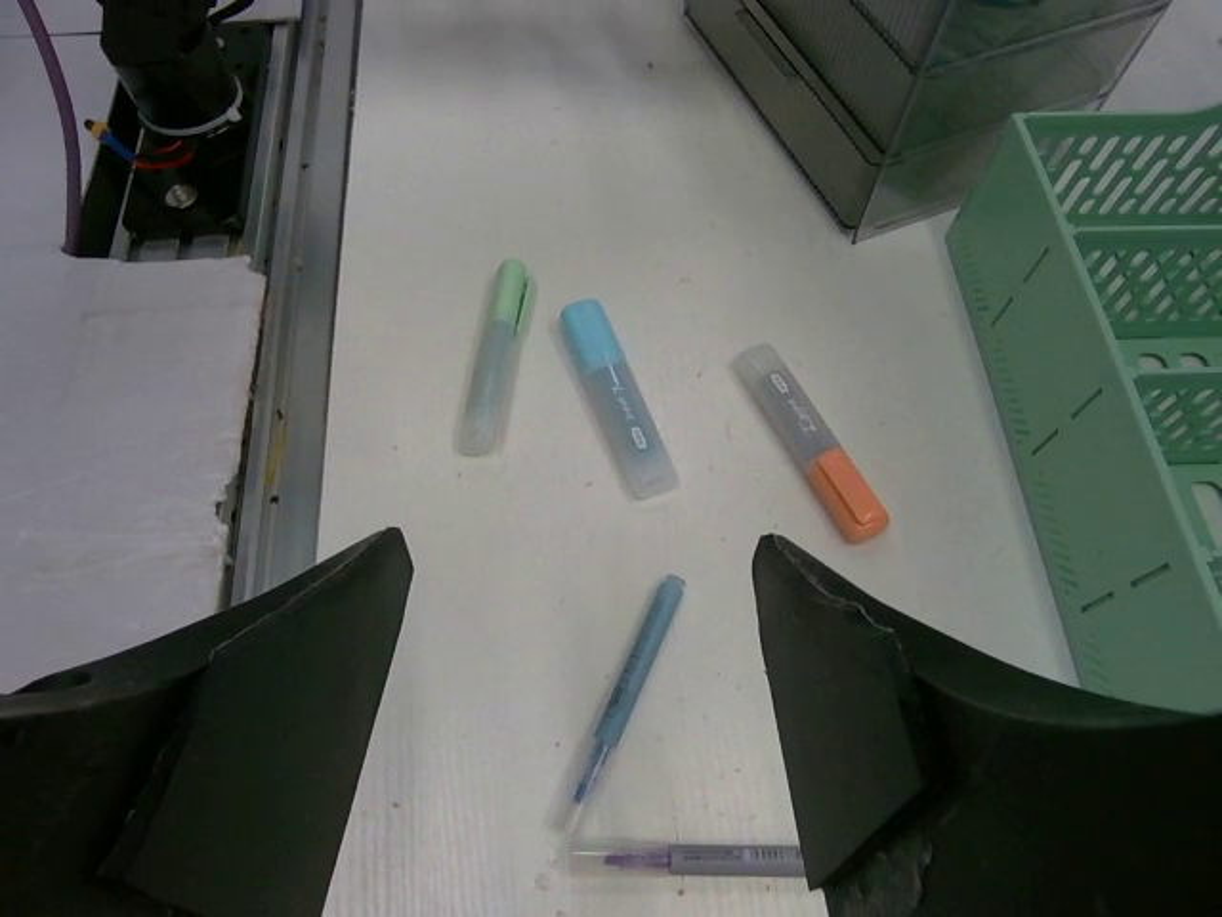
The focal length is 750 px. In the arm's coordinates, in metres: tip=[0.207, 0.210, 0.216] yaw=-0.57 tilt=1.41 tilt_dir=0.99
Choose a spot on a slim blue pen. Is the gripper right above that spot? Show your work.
Slim blue pen: pixel (613, 721)
Where the gripper would land: (577, 736)
Gap right in the picture: about 0.016 m
Gap up in the picture: about 0.005 m
Picture right, in the arm's axes = (cos(yaw), sin(yaw)) = (cos(-0.57), sin(-0.57)) = (0.842, -0.540)
Picture up, in the arm's axes = (-sin(yaw), cos(yaw)) = (0.540, 0.842)
Move = gap right * picture right + gap up * picture up = 0.016 * (0.842, -0.540) + 0.005 * (0.540, 0.842) = (0.016, -0.004) m
Goal = tip + move = (0.207, 0.210) + (0.016, -0.004) = (0.223, 0.206) m
Length of the move = sqrt(0.016^2 + (-0.004)^2) = 0.016 m
Lined up (within 0.02 m)? 0.016 < 0.02, so yes
